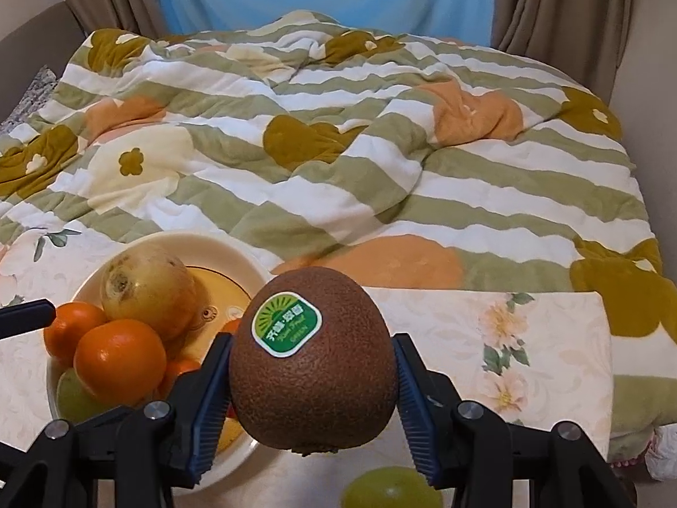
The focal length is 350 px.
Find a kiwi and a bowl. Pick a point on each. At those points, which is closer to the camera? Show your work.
Kiwi: at (311, 352), depth ≈ 9.0 cm
Bowl: at (231, 277), depth ≈ 26.6 cm
Comparison: 9.0 < 26.6
Closer to the camera: kiwi
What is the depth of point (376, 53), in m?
0.82
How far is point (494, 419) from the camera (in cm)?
6.9
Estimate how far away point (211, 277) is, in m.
0.27
